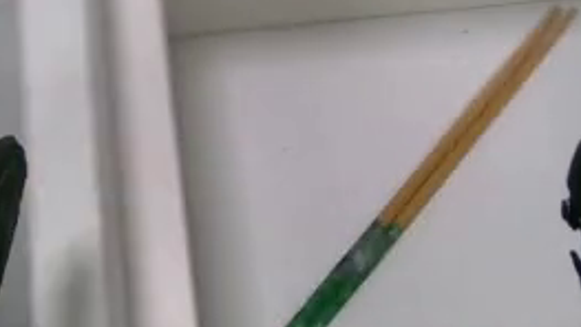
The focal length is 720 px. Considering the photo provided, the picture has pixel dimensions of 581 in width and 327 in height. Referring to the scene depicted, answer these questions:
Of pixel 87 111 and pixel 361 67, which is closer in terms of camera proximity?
pixel 87 111

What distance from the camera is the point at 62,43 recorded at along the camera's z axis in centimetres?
18.1

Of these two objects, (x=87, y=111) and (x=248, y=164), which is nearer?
(x=87, y=111)

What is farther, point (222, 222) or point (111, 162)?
point (222, 222)

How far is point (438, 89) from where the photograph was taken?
1.242ft

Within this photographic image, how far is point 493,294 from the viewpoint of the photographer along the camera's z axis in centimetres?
34.6

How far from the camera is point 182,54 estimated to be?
0.373 meters

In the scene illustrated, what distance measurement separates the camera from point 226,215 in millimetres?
349

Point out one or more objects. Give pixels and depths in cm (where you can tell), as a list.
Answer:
- chopsticks (427, 180): 35.9 cm
- drawer (120, 224)

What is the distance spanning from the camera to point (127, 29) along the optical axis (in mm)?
232

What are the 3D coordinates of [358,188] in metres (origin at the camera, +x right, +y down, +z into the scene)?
(0.033, 0.013, 0.357)

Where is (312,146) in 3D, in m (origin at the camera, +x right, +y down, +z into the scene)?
(0.010, -0.008, 0.363)

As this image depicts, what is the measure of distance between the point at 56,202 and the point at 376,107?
0.231 meters

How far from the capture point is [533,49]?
0.388m

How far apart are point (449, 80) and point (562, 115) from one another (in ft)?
0.197

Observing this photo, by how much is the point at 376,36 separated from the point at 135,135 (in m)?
0.201

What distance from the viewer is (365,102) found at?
373 millimetres

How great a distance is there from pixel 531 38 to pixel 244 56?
15.3cm
